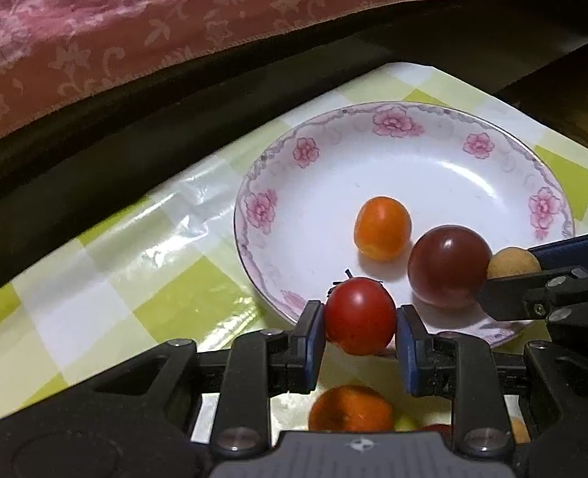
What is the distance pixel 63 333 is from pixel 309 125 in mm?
200

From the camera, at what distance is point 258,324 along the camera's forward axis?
0.708 feet

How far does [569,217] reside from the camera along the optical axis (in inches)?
7.48

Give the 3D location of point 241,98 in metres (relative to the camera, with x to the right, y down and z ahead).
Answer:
(-0.040, -0.101, 0.296)

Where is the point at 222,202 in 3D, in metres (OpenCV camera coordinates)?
(-0.046, -0.023, 0.269)

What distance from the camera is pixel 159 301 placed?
22.9cm

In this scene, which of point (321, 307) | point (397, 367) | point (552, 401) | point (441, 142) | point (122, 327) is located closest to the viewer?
point (552, 401)

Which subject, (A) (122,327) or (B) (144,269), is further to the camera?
(B) (144,269)

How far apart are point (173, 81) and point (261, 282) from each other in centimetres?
16.5

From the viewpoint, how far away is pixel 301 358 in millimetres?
112

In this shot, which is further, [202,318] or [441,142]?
[441,142]

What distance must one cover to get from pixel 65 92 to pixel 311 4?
0.196 meters

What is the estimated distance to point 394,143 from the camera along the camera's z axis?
0.899ft

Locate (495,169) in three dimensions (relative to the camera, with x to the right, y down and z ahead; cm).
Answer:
(12.7, -4.4, 24.3)

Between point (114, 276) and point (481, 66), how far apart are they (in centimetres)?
46.2

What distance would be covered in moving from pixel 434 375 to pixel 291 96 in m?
0.265

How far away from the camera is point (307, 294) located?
0.207m

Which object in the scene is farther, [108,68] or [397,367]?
[108,68]

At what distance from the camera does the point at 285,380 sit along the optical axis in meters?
0.110

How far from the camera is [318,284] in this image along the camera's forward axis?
216 mm

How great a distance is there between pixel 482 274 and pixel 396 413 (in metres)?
0.075

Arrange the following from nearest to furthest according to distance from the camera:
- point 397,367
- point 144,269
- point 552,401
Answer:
point 552,401 < point 397,367 < point 144,269

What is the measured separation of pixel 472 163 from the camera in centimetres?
25.4
